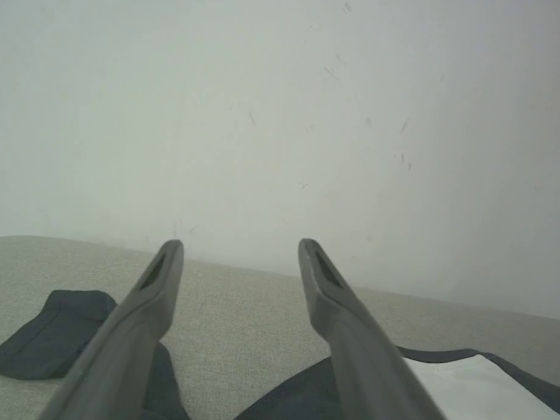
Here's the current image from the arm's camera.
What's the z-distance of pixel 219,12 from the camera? 43.6 centimetres
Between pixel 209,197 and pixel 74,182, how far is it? 26.1 centimetres
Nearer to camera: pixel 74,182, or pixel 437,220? pixel 74,182
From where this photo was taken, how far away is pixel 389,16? 45.5 centimetres
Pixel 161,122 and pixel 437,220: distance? 54.9 centimetres
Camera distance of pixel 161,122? 49.4 centimetres
